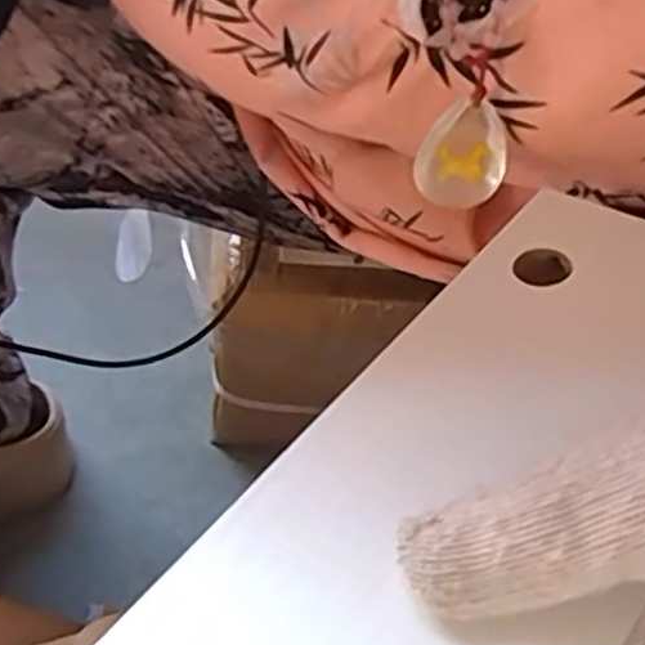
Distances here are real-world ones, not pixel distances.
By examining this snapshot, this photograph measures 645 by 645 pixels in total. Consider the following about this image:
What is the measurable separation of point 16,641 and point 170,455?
26.4 centimetres

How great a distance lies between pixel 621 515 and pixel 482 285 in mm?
93

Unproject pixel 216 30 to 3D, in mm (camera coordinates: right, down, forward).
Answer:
(-30, -81, 243)

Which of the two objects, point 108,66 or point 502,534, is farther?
point 108,66

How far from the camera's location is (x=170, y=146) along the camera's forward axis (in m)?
0.406

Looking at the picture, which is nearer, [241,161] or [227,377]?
[241,161]

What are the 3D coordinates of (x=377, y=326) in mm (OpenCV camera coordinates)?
(36, 4, 552)

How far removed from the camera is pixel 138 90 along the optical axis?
0.383 metres

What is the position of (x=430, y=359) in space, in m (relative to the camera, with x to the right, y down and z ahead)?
(0.026, 0.010, 0.205)

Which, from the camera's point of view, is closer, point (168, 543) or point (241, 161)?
point (241, 161)

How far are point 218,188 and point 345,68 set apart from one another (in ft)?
0.665

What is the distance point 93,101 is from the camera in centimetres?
37.5

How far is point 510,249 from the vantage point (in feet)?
0.740

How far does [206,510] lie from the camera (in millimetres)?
650

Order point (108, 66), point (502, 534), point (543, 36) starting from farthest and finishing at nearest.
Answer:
1. point (108, 66)
2. point (543, 36)
3. point (502, 534)

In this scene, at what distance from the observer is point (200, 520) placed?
2.105 feet

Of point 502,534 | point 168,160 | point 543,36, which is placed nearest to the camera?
point 502,534

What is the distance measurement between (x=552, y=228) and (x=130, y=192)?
0.259m

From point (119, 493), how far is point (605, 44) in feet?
1.740

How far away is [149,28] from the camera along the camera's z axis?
0.268 meters

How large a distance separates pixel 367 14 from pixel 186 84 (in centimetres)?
18.5

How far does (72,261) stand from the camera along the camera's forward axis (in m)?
0.781

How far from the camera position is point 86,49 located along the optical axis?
36.3 cm
